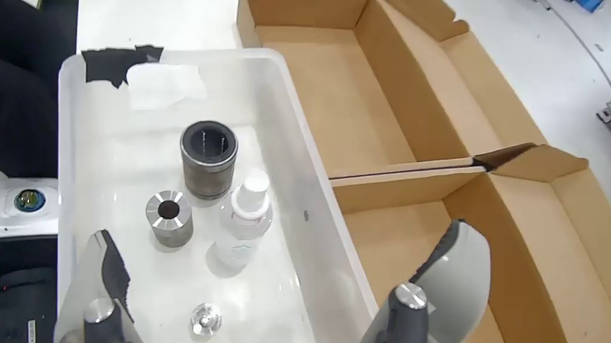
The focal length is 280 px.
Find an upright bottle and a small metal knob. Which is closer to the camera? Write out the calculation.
Upright bottle: at (245, 228), depth ≈ 19.6 cm
Small metal knob: at (206, 319), depth ≈ 24.7 cm
Compare the depths: 19.6 < 24.7
Closer: upright bottle
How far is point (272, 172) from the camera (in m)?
0.33
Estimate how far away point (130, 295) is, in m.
0.25
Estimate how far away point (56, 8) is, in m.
0.97
